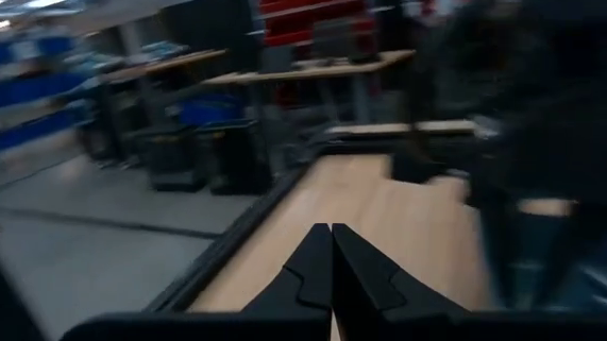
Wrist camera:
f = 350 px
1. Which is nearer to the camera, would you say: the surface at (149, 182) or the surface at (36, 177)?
surface at (149, 182)
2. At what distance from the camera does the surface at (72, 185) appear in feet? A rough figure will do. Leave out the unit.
12
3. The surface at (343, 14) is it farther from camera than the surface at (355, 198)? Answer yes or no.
Yes.
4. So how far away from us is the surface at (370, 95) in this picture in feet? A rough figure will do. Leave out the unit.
10
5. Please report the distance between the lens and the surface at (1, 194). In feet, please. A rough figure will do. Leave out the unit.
12
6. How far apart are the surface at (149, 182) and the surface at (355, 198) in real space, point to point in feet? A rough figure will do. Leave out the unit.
10
